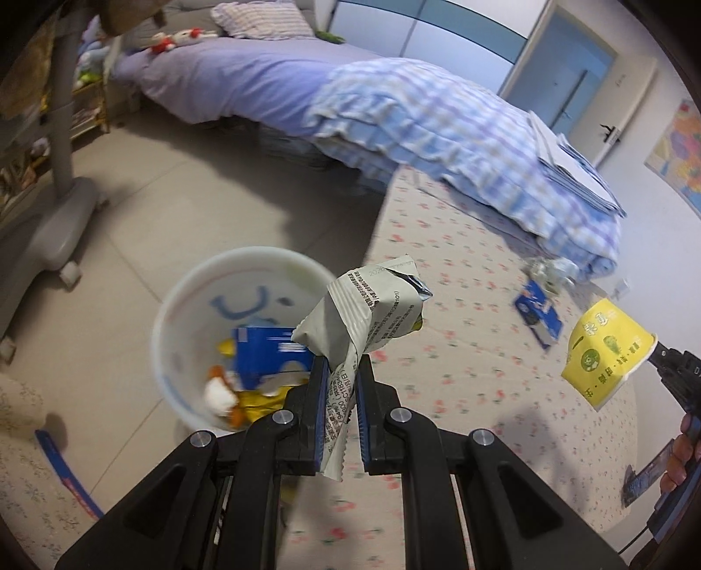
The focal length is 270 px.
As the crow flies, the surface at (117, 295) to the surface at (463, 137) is 0.823m.
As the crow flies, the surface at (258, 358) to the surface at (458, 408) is 0.211m.
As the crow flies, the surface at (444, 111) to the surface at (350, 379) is 0.509m.
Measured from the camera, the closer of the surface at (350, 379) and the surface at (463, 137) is the surface at (350, 379).
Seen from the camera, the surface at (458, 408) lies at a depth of 0.234m.
